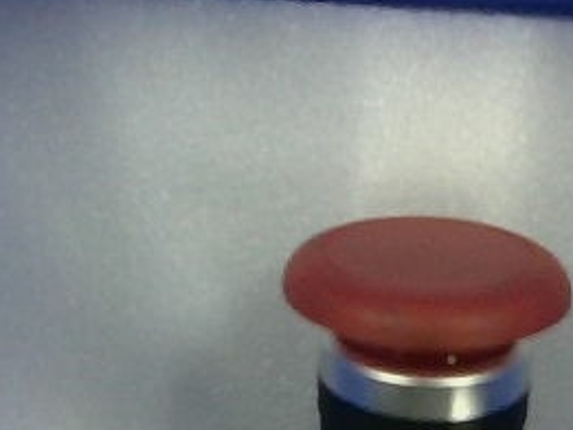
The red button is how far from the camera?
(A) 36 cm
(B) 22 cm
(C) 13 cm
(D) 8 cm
C
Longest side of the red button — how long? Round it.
4 cm
